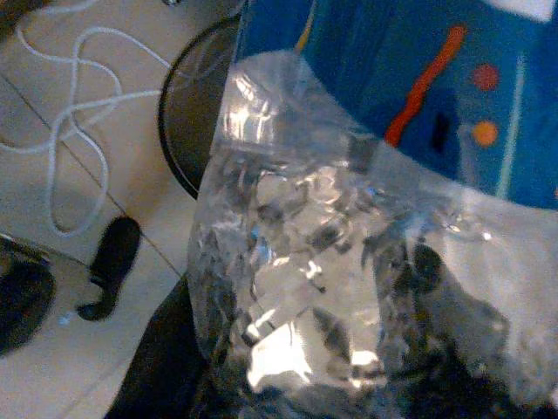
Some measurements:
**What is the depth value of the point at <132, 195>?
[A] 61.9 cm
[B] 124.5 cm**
A

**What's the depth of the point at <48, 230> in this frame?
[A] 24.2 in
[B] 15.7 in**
A

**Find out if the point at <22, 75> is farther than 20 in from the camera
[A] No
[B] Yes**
B

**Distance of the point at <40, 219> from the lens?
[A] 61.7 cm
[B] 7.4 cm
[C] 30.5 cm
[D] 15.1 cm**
A

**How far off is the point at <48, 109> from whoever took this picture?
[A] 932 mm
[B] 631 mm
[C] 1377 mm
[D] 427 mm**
B

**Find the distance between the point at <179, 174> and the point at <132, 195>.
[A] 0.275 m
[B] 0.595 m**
A

